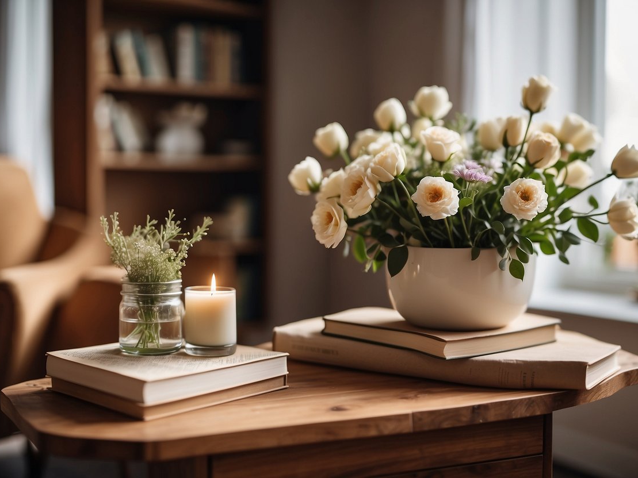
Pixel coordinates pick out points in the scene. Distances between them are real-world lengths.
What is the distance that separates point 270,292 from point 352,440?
212 cm

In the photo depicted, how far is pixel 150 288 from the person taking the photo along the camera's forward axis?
2.93 feet

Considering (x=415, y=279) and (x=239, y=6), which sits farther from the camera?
(x=239, y=6)

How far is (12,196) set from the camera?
7.36 feet

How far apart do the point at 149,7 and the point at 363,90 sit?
976 mm

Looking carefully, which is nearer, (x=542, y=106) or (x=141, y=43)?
(x=542, y=106)

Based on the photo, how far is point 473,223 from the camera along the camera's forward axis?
1.01 meters

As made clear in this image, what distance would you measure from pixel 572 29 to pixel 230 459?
194 centimetres

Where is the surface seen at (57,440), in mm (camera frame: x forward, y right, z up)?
(716, -284, -219)

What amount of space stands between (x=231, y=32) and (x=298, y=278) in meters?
1.14

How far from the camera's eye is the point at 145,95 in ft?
9.54

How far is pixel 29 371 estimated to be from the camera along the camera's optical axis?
166 cm

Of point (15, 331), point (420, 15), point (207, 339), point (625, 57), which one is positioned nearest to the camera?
point (207, 339)

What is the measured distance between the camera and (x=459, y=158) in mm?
1085

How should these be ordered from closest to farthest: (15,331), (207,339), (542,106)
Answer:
(207,339), (542,106), (15,331)

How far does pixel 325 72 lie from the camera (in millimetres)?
2955

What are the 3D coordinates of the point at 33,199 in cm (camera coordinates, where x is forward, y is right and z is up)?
(231, -100, 14)

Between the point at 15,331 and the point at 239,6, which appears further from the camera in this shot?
the point at 239,6

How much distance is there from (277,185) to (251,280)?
44 cm

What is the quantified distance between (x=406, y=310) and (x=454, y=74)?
140cm

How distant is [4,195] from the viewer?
2.23 metres

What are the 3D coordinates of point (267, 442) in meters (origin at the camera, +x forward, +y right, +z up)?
(0.74, -0.06, -0.23)

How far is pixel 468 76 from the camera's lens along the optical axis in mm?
2177
